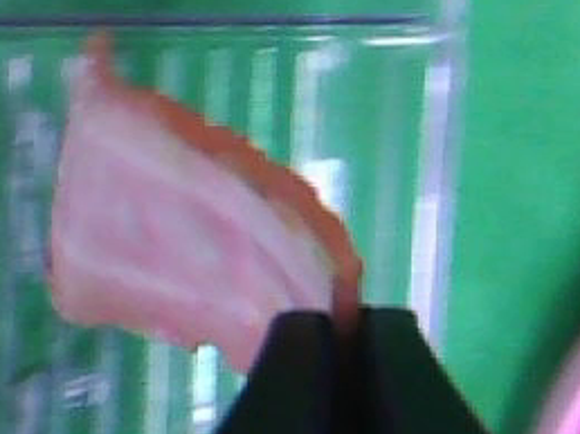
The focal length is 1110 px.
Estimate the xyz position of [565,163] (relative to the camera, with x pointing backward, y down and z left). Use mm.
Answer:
(-280, -14, -70)

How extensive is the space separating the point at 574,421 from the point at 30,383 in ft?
0.412

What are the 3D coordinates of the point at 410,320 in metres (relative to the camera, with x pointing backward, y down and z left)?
(-0.115, 0.011, -0.012)

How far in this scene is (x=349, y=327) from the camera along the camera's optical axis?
0.113m

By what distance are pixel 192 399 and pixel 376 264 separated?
5.4cm

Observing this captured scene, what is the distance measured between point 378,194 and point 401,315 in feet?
0.500

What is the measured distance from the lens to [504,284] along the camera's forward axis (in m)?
0.284

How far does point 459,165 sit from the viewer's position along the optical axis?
0.895 feet

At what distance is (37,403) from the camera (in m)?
0.260

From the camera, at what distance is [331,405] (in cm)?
10.0

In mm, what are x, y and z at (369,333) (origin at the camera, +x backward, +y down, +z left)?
(-111, 11, -8)

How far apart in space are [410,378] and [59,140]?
0.530ft

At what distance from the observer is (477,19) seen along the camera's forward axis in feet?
0.868

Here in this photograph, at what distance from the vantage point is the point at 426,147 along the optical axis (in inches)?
10.58

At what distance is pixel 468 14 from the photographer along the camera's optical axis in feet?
0.865

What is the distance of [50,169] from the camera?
0.248m
